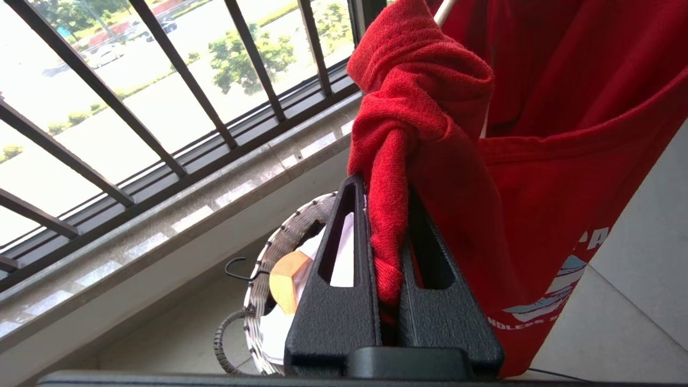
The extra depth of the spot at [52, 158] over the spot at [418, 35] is 55 cm.
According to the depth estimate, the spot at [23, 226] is 72 cm from the camera.
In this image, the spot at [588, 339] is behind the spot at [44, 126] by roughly 20 cm.
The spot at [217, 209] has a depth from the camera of 79 cm.
